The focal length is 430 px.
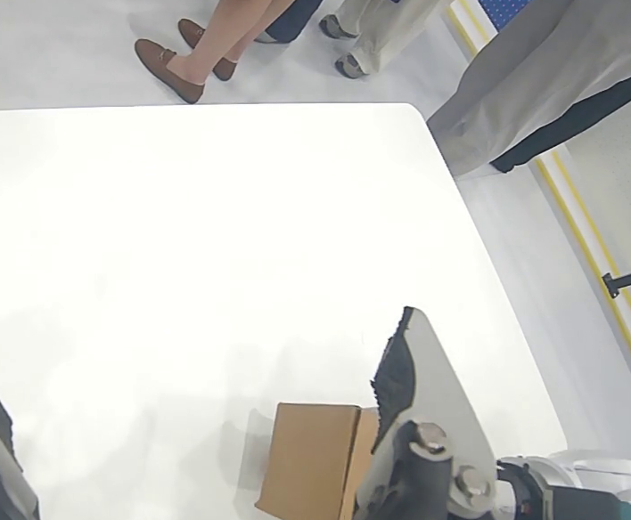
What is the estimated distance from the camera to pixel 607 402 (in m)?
2.408

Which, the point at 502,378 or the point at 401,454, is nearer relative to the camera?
the point at 401,454

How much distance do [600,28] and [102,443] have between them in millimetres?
1450

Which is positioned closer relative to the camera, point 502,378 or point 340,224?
point 340,224

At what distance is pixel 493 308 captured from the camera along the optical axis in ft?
2.329

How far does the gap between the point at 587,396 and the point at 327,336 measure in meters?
2.301

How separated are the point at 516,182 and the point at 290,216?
98.98 inches

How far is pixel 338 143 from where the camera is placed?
1.913 feet

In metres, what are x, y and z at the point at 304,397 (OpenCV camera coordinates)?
(-0.009, 0.129, 0.406)

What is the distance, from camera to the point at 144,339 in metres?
0.314

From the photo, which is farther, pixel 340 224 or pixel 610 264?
pixel 610 264

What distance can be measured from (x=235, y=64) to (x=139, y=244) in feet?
4.238

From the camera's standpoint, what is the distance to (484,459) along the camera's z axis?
3.67 inches

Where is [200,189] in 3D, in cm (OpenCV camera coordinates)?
(-10.7, -6.9, 40.4)

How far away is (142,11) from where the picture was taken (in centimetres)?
128.6

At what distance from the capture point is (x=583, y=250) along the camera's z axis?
2907 millimetres

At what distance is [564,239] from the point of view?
2.826m

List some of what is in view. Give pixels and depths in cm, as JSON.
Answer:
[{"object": "carton", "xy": [312, 468], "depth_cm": 27.9}]
